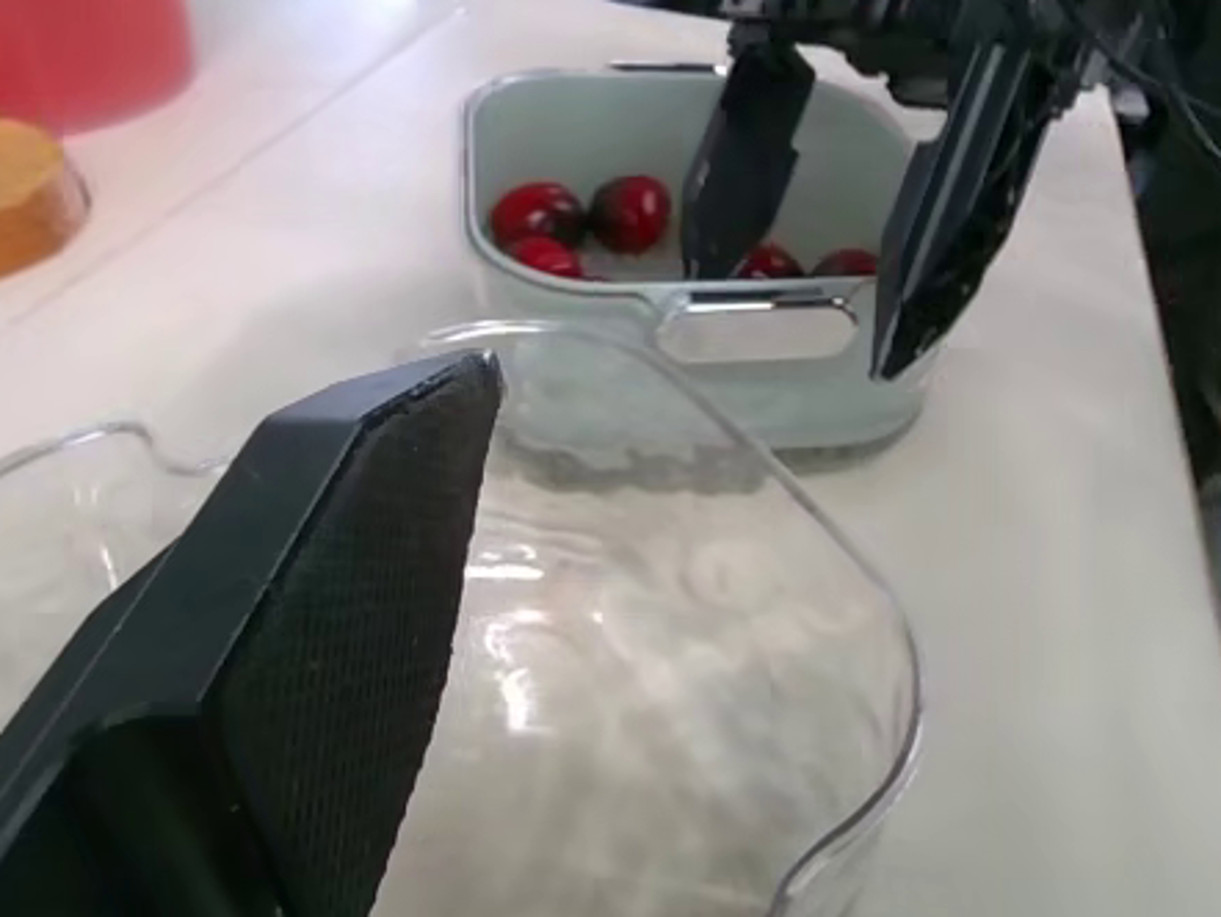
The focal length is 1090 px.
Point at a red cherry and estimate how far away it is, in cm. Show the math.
Position in the image: (633, 208)
Opposite edges: (629, 178), (629, 252)
Size in the image = 252 - 178 = 74 px
Physical size ≈ 2.7 cm
Depth = focal length · physical size / size in the image = 1090 · 2.7 / 74 = 39.8 cm
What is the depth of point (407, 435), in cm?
8.0
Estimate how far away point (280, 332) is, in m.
0.370
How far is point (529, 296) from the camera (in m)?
0.276
